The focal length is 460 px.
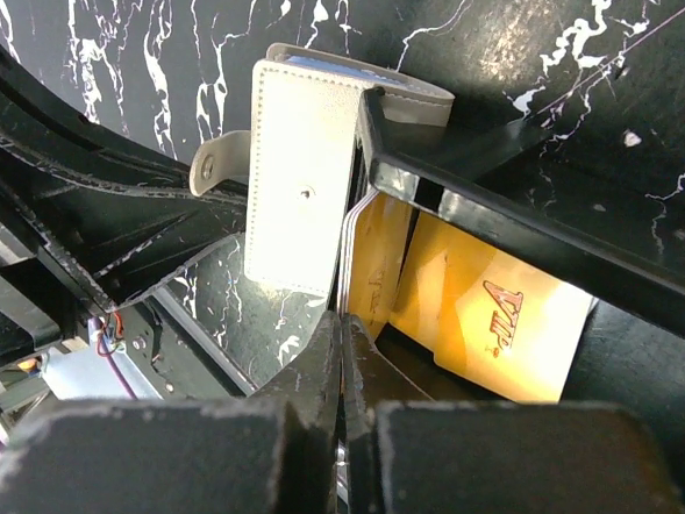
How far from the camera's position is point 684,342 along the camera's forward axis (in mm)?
151

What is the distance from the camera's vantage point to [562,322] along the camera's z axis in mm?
163

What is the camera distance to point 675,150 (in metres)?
0.137

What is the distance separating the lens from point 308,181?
18.6cm

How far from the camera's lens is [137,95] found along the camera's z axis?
1.026 ft

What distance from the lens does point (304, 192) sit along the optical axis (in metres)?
0.188

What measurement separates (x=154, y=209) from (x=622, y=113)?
174 millimetres

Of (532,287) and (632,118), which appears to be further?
(532,287)

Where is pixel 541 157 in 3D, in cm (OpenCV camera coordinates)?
(6.9, -3.4, 15.6)

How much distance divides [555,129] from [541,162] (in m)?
0.016

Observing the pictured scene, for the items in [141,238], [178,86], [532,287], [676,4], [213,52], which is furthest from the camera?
[178,86]

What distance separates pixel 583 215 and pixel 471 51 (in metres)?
0.089

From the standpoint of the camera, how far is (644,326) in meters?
0.157

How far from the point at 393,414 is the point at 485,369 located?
0.161 m

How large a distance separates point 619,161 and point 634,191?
0.037 feet

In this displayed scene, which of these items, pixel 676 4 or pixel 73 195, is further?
pixel 73 195

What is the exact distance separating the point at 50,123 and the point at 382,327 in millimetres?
145

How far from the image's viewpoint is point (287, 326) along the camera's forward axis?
0.301 meters

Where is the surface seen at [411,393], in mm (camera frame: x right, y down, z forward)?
(12, 25, 82)

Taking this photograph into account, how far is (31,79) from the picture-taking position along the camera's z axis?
16.3cm

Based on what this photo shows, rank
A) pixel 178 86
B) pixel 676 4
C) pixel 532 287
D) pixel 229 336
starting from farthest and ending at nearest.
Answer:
pixel 229 336
pixel 178 86
pixel 532 287
pixel 676 4

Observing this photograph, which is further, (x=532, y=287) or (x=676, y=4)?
(x=532, y=287)

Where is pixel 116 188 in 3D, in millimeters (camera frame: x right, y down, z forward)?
(-81, -24, 164)
